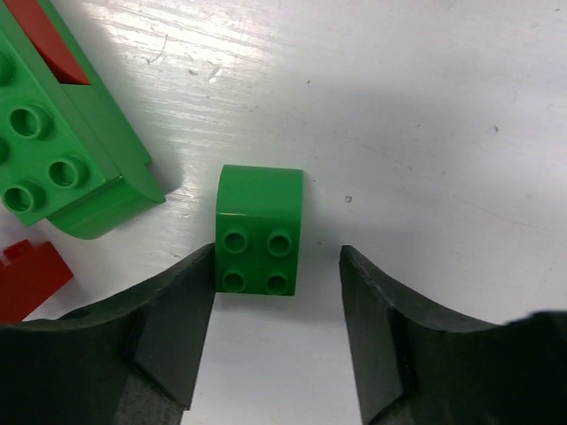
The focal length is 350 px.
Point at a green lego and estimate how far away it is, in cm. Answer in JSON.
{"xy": [259, 199], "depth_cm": 12.2}
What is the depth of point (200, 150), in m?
0.131
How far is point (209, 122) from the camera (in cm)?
12.8
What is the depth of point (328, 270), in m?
0.149
